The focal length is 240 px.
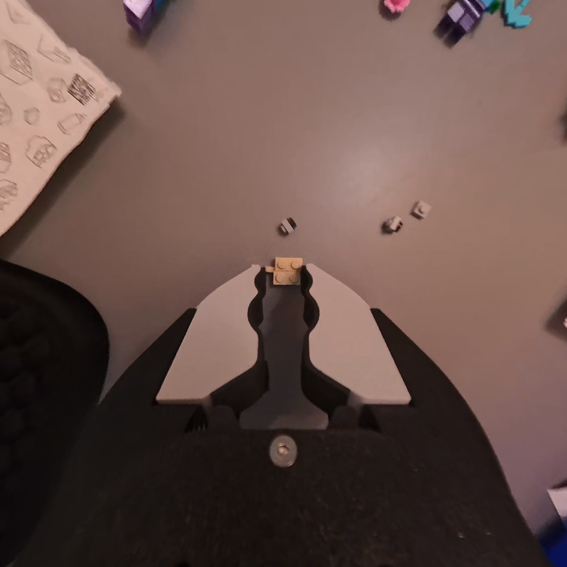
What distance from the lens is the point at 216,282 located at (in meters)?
0.147

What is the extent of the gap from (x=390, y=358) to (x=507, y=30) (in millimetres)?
211

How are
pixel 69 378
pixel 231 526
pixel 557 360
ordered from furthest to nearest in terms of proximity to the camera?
pixel 557 360, pixel 69 378, pixel 231 526

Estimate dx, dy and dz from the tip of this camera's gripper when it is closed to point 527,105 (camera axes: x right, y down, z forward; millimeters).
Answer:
(149, -100, 1)

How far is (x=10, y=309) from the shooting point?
12.7 centimetres

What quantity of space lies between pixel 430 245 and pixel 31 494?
27.6 centimetres

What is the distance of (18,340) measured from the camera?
0.127m

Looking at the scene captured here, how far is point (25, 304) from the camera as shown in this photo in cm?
12.8

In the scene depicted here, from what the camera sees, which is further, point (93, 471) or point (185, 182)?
point (185, 182)

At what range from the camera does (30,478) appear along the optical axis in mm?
133

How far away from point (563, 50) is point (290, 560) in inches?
10.67

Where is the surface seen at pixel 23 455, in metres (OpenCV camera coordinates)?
(-0.143, 0.095, 0.131)

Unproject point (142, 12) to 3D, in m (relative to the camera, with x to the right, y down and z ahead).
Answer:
(-0.072, -0.138, 0.121)

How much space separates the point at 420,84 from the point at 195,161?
14.2 cm

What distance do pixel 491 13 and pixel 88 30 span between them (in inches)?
8.84

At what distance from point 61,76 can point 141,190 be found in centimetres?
6.5

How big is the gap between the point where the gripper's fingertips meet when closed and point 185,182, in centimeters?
7.8

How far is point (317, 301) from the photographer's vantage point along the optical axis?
0.098m

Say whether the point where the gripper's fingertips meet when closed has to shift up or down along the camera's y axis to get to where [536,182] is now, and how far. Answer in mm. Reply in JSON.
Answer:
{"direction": "up", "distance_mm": 55}

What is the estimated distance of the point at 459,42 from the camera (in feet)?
0.464

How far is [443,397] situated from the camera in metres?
0.063

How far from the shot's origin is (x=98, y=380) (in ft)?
0.469

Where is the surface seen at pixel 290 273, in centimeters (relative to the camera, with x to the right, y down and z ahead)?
(0.4, -0.6, 14.0)

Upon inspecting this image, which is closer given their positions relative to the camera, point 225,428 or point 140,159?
point 225,428

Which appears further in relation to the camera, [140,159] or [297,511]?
[140,159]

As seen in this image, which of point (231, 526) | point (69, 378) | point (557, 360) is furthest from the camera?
point (557, 360)

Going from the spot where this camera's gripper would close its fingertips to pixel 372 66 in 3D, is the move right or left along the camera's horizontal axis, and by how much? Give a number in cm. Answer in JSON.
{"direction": "right", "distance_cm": 5.2}
